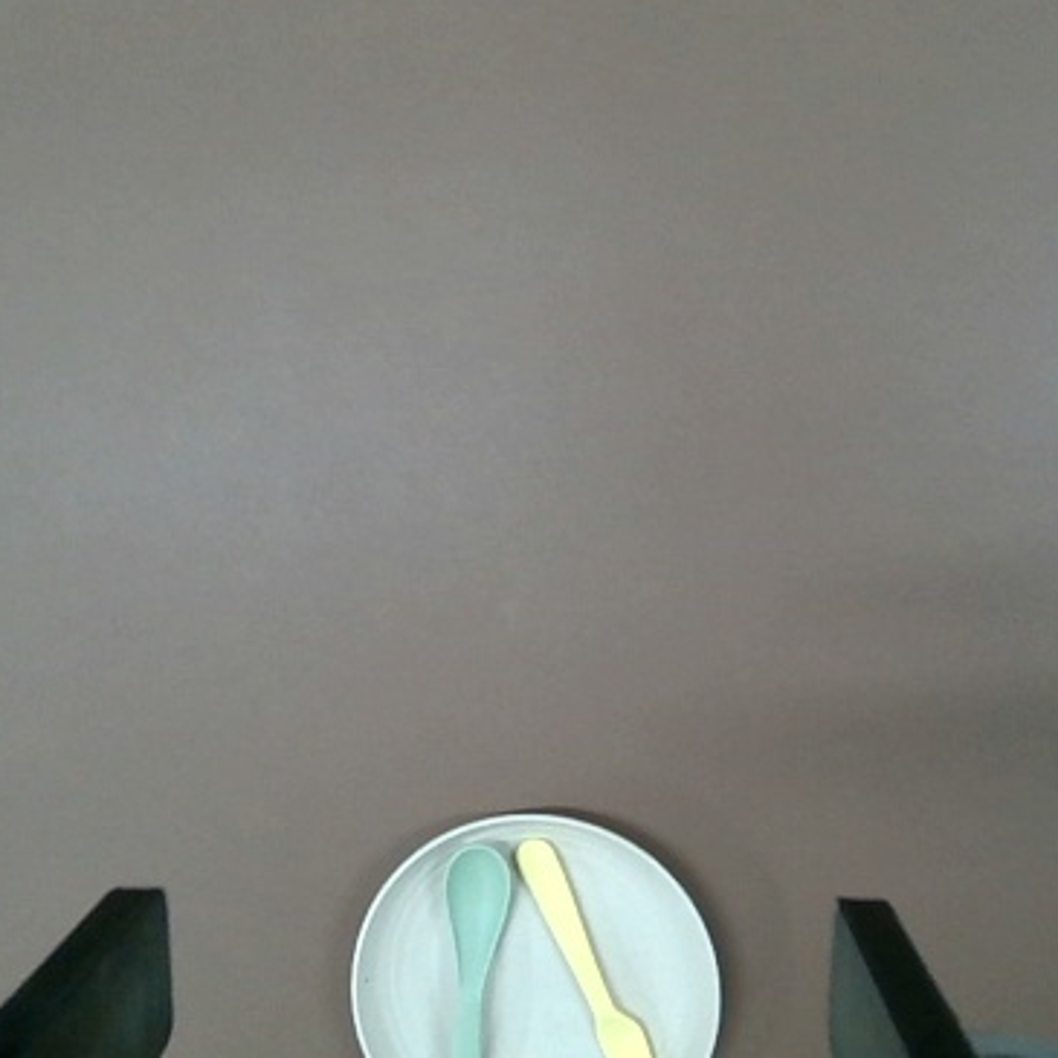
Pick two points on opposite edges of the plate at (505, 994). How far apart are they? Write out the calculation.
Physical span: about 20.1 cm
Opposite edges: (352, 994), (720, 994)
Span in the image = 720 - 352 = 368 px
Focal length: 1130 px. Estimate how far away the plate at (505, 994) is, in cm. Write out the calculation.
Distance from the camera = focal length * physical span / span in the image = 1130 * 20.1 / 368 = 61.7 cm
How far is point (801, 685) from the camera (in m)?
0.609
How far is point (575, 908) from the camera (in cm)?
61.5
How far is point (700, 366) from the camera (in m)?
0.607
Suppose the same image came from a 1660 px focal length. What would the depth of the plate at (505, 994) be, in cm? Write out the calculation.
Distance from the camera = focal length * physical span / span in the image = 1660 * 20.1 / 368 = 90.7 cm
